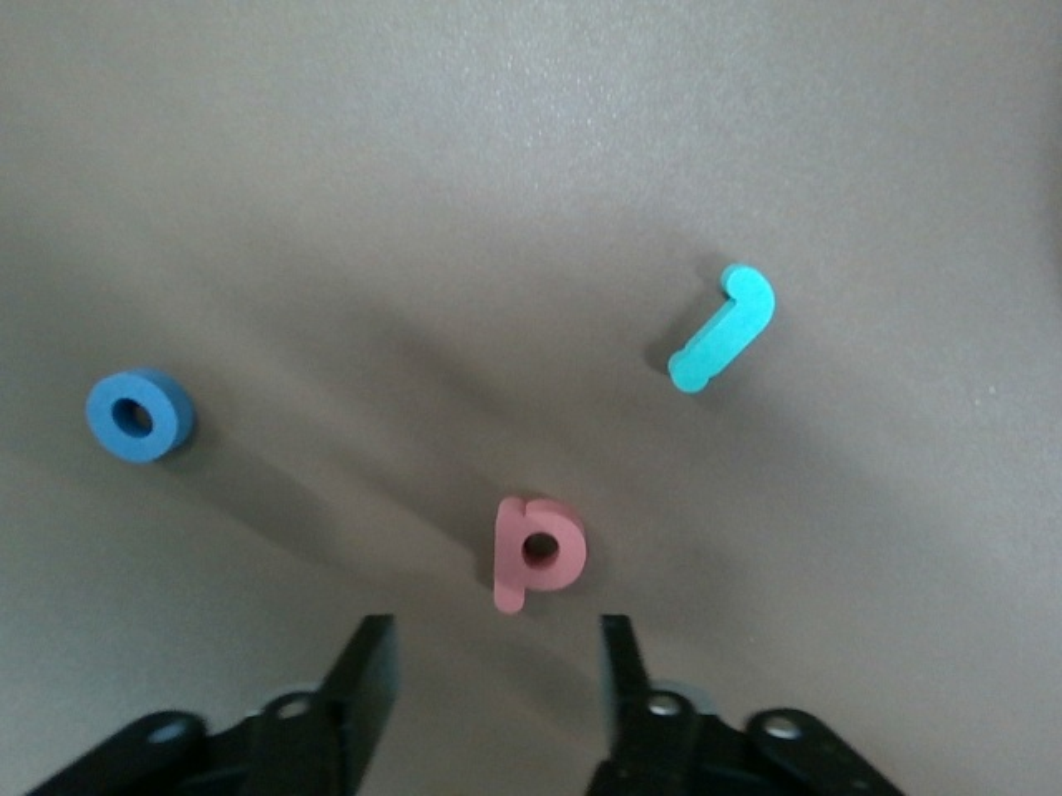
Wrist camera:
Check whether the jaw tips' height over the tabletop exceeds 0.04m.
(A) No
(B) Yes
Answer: A
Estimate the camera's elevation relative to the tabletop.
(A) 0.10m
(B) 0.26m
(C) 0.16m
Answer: C
